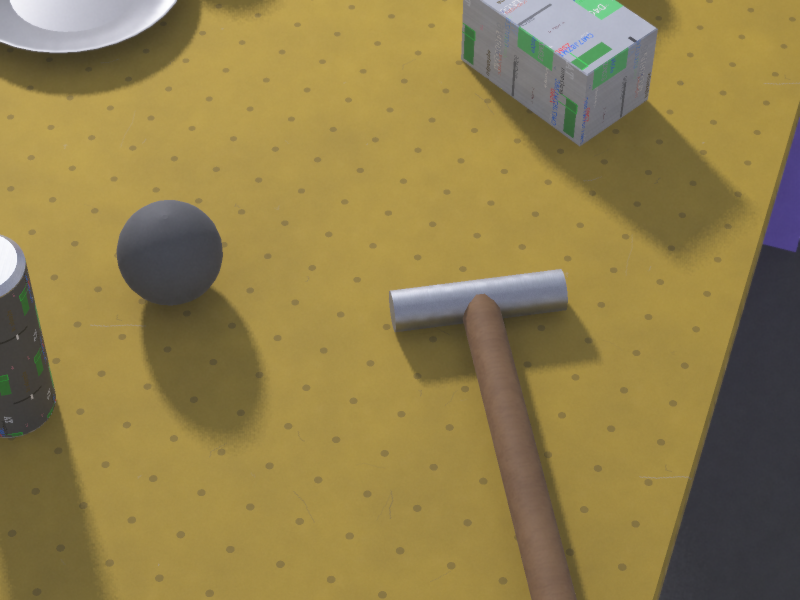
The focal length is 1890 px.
**how far away is the hammer seen at (503, 401) from the ball seen at (169, 252)
I need it in inches.**
8.8 inches

**Guess how far pixel (564, 299) is from the lens. I need it in inches.**
46.8 inches

**Depth reading at pixel (327, 390), in inches?**
45.9 inches

**Need depth of the box seen at (563, 58) from the camera. I need it in inches.**
49.6 inches

**The hammer seen at (503, 401) is how far from the camera, in inches?**
44.4 inches

**Which is further into the scene, pixel (405, 75) or pixel (211, 469)?**
pixel (405, 75)

**Of the two, the ball seen at (169, 252) and pixel (466, 52), which is closest to the camera?**
the ball seen at (169, 252)

